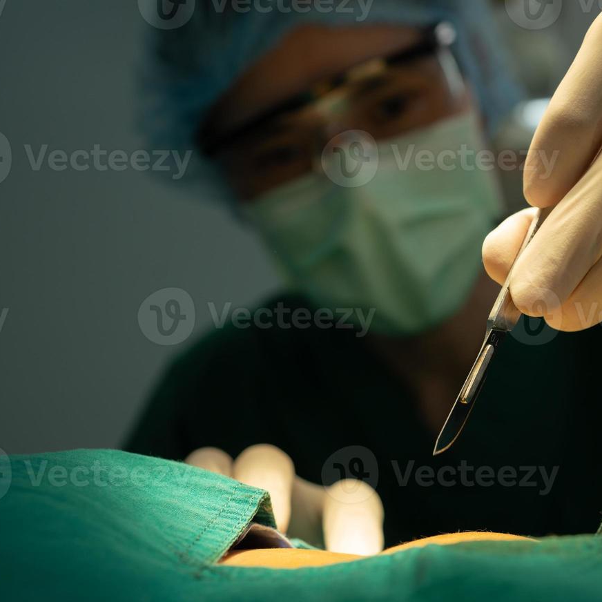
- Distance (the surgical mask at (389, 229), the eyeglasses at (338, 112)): 2.7 inches
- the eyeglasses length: 5.6 inches
